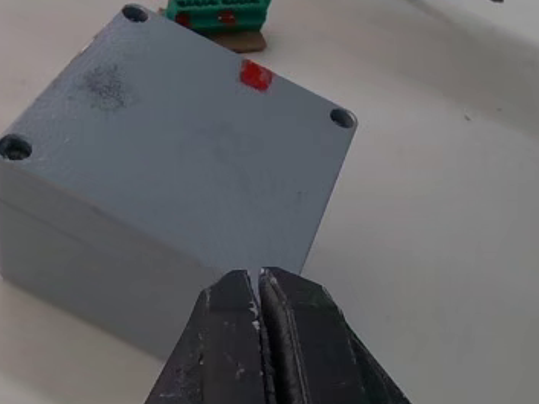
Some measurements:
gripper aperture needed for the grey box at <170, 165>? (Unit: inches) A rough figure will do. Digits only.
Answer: 3
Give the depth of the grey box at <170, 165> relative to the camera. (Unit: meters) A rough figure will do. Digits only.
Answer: 0.15
